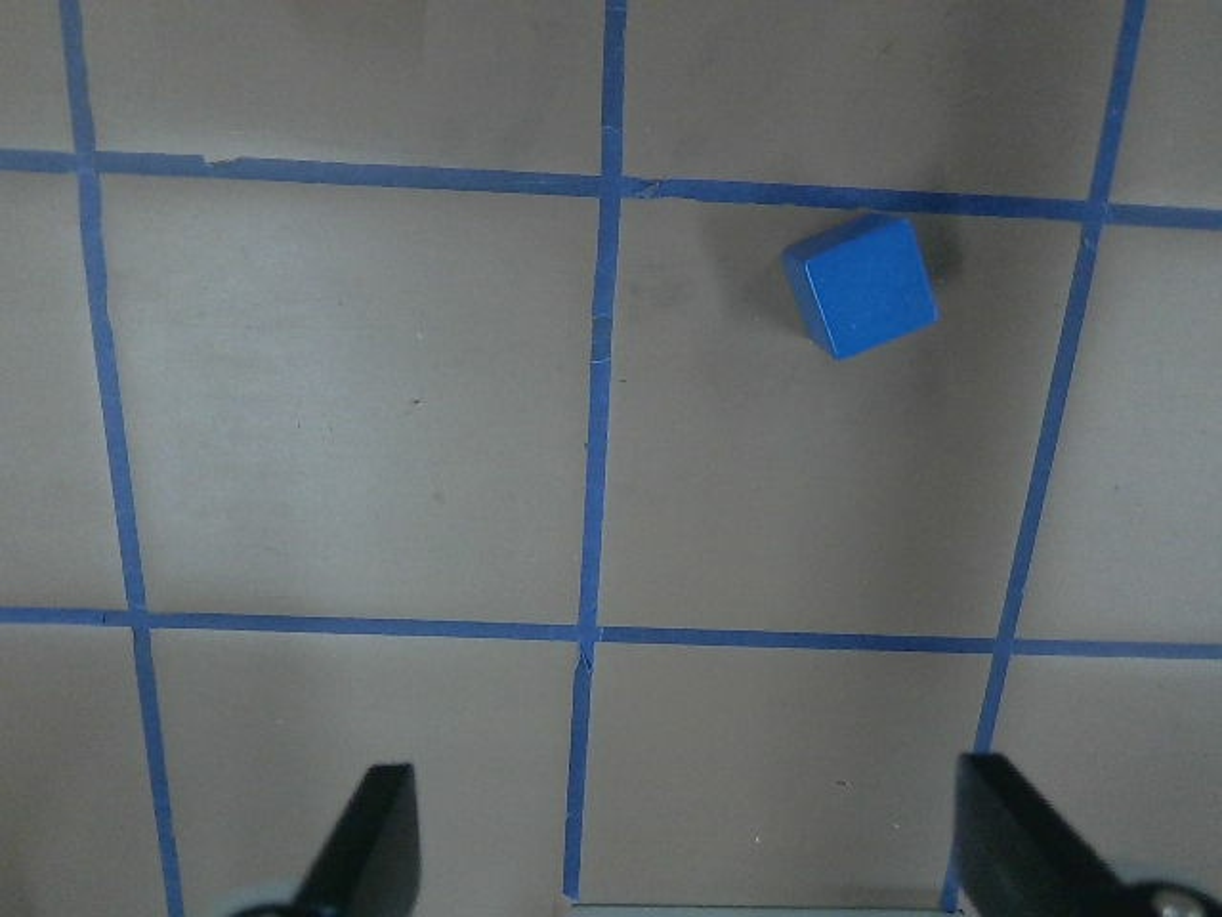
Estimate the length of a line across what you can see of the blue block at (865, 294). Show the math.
True size ≈ 5.7 cm
Edge pixels: (841, 226), (883, 343)
Apparent size = √((883 - 841)² + (343 - 226)²) = 124 px
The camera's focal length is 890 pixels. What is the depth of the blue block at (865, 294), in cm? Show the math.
Depth = focal length · true size / apparent size = 890 · 5.7 / 124 = 40.9 cm
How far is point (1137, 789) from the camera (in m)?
0.538
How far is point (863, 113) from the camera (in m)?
0.414
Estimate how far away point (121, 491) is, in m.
0.461
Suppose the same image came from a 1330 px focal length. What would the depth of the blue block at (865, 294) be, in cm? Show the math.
Depth = focal length · true size / apparent size = 1330 · 5.7 / 124 = 61.1 cm
